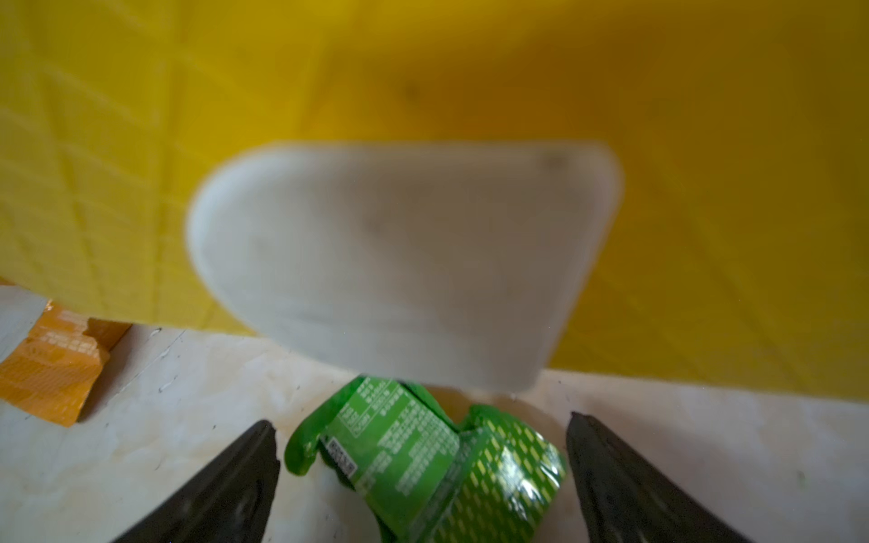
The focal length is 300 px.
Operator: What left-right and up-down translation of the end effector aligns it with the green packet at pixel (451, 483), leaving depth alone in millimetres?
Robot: 8 millimeters to the right / 15 millimeters down
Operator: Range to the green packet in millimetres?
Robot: 97 millimeters
